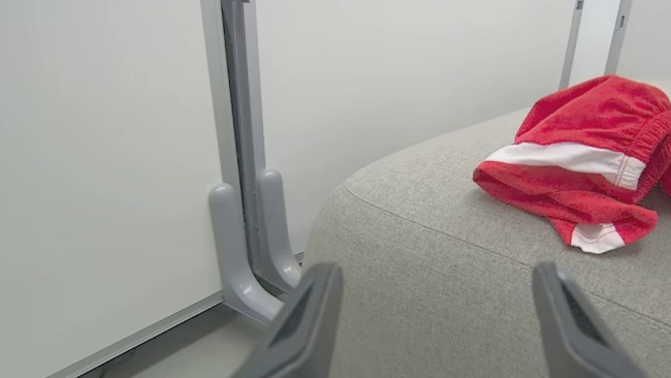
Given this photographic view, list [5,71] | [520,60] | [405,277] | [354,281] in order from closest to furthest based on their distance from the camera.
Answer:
[405,277]
[354,281]
[5,71]
[520,60]

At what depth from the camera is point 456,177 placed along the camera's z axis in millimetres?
453

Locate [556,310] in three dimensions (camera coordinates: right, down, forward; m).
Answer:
(0.036, 0.020, 0.076)

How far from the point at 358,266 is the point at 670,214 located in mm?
262

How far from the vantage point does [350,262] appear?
45.4cm

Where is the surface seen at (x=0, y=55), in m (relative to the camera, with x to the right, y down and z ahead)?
(-0.294, -0.118, 0.531)

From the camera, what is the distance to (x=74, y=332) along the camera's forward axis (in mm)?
644

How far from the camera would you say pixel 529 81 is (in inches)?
49.39

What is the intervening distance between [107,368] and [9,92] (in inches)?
15.74

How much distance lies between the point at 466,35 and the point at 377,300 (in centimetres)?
75.1

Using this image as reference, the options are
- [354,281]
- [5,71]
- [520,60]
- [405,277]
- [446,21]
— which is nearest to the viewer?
[405,277]

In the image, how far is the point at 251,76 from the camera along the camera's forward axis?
721 mm

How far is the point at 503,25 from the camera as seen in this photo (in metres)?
1.10

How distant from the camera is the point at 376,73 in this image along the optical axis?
880 millimetres

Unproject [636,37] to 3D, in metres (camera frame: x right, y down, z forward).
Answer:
(0.777, -0.405, 1.221)

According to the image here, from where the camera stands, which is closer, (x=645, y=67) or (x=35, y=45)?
(x=35, y=45)

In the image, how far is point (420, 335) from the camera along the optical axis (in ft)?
1.31

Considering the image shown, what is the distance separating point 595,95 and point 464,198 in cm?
13.3

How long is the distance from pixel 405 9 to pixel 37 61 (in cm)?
54.3

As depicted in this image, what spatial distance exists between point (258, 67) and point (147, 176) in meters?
0.20

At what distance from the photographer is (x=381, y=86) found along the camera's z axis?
0.90 meters

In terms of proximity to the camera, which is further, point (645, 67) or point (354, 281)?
point (645, 67)

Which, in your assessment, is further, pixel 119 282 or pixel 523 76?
pixel 523 76
